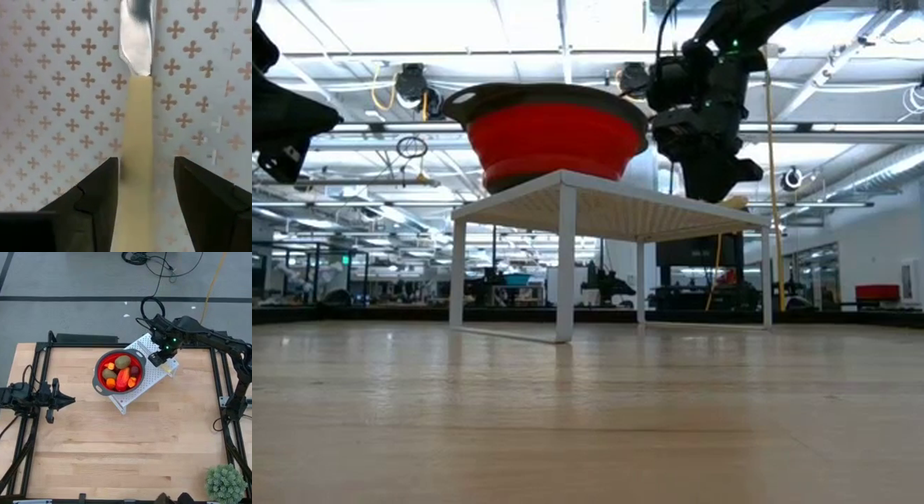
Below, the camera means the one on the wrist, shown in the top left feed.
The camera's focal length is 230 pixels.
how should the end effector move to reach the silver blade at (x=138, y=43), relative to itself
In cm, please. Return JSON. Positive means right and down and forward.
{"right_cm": -0.4, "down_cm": -5.5, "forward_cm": 1.1}

